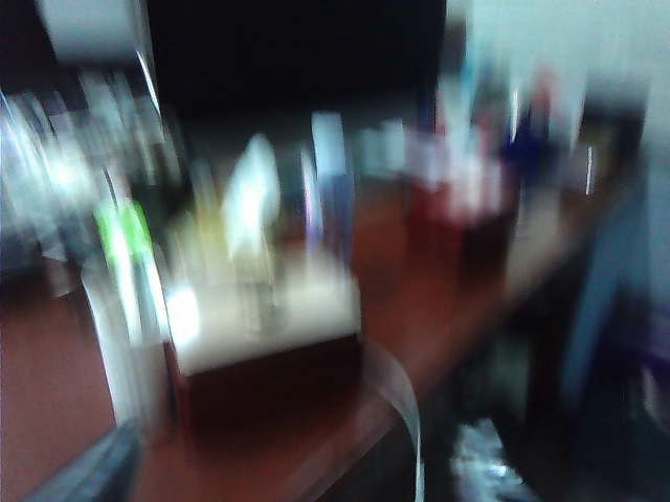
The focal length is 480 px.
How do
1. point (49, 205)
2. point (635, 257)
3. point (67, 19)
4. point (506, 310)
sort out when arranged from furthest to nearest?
1. point (635, 257)
2. point (67, 19)
3. point (49, 205)
4. point (506, 310)

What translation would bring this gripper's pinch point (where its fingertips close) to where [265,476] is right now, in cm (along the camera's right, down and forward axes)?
(-4.7, 12.1, 23.9)

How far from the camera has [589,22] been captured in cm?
111.8

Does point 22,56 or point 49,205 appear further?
point 22,56

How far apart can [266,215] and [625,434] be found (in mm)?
1143

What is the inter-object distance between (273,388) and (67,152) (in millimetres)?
748

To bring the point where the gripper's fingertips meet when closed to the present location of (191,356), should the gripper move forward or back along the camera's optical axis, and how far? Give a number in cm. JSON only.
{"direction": "forward", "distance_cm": 23.1}

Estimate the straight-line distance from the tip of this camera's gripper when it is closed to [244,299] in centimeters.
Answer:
28.4

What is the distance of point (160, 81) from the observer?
24.90 inches

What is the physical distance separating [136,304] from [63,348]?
0.529 ft

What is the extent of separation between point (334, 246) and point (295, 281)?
0.427ft

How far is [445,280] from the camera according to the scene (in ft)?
1.988

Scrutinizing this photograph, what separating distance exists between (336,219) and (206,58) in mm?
327

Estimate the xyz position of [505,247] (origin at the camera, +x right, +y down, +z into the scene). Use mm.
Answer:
(236, -5, 690)

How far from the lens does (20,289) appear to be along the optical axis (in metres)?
0.555

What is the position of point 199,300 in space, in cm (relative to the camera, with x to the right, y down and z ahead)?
(-11.4, 4.0, 38.4)

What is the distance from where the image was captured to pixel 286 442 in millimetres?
378

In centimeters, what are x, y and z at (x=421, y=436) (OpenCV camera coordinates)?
(7.1, 16.7, 43.0)

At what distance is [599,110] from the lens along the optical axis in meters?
1.160

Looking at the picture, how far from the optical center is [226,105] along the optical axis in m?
0.710

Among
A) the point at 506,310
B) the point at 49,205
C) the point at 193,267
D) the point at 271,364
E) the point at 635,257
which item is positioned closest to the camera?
the point at 271,364

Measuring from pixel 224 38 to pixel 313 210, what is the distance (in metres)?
0.326

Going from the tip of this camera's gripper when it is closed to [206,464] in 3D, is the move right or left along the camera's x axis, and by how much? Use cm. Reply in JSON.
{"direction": "left", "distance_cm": 9.1}

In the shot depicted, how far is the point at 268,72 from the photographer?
739 mm

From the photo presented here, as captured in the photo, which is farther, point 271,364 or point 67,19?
point 67,19

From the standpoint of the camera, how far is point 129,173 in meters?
0.606
